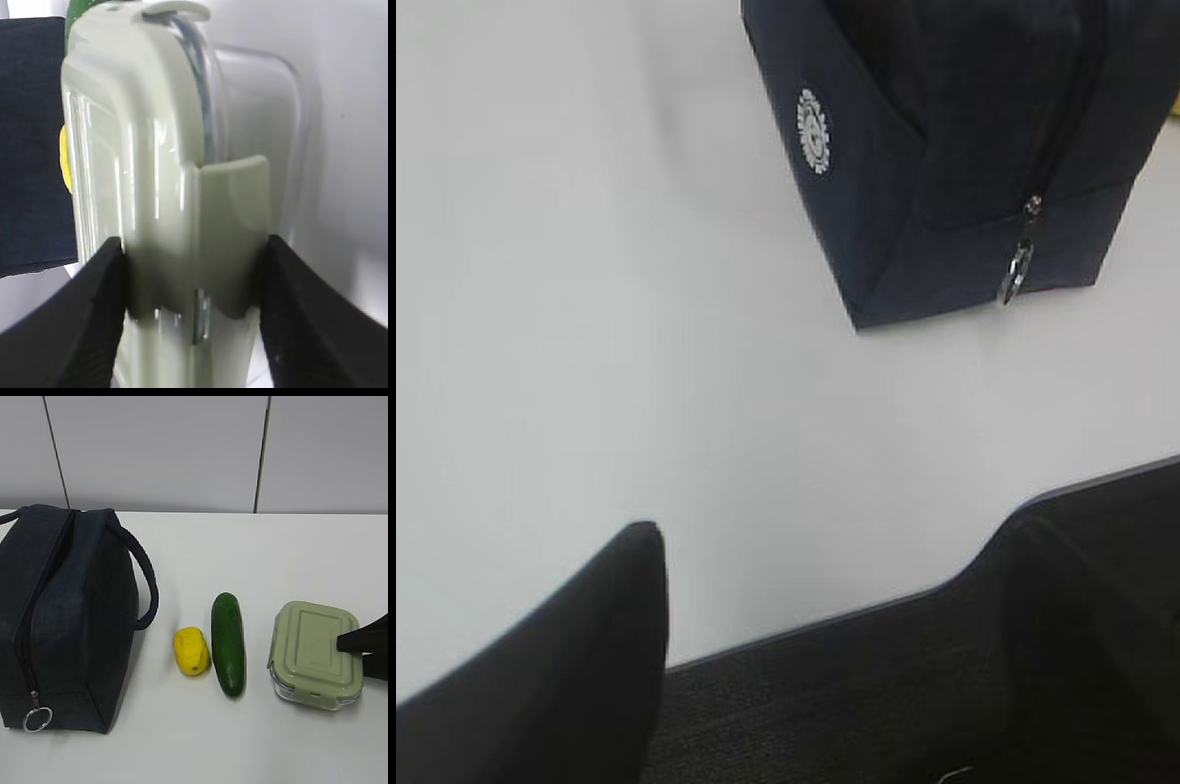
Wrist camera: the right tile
Is the gripper more to the left than the bag @ <952, 147> is? (yes/no)
yes
If the hand keeps moving straight where it points, how far until the fingertips are level with the bag @ <952, 147>?
Approximately 15.9 cm.
